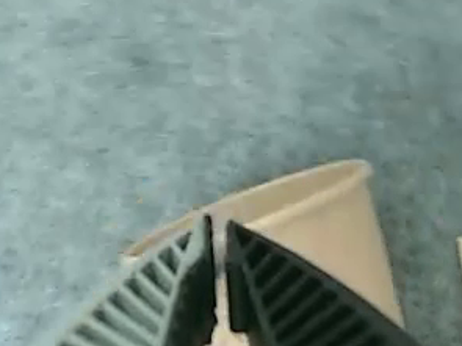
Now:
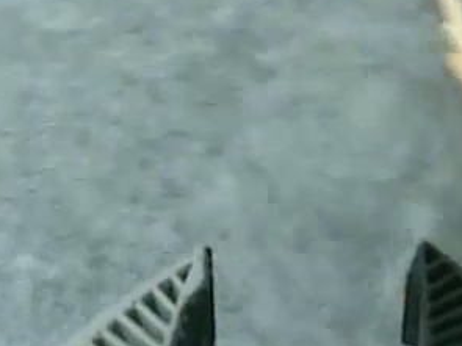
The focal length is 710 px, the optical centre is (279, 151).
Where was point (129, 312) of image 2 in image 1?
on the gripper
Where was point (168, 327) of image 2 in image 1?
on the gripper
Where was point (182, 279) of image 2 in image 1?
on the gripper
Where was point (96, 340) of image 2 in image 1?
on the gripper
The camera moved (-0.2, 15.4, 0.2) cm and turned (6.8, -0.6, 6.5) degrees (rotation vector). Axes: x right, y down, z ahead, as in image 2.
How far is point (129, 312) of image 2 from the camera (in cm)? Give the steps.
In image 1: it moves with the camera, so can't triangulate
Depth ≈ 10.9 cm
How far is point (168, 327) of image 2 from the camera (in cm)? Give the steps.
In image 1: it moves with the camera, so can't triangulate
Depth ≈ 10.5 cm
